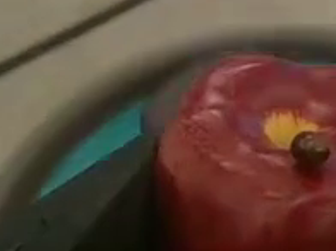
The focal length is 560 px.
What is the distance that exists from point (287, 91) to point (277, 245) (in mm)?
31

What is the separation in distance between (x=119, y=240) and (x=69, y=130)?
0.16 m

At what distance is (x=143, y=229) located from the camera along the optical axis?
0.09 m

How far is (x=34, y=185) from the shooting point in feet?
0.74

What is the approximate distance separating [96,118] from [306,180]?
0.17 metres

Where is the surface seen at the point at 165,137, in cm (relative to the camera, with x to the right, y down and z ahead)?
(0.0, 0.2, 10.0)

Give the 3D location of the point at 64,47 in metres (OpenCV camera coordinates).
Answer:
(-0.332, -0.261, 1.864)

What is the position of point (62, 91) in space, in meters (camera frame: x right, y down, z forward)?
(-0.309, -0.107, 1.726)

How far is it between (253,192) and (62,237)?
2.9 cm

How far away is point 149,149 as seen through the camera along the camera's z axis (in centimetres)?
9.9

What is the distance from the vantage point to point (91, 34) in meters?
1.88

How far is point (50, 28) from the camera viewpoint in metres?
1.95

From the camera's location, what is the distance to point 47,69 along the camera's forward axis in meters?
1.81

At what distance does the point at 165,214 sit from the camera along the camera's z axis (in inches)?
3.65

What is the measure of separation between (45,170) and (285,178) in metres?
0.16

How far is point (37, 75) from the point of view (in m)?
1.80

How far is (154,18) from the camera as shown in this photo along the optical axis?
187.4 centimetres
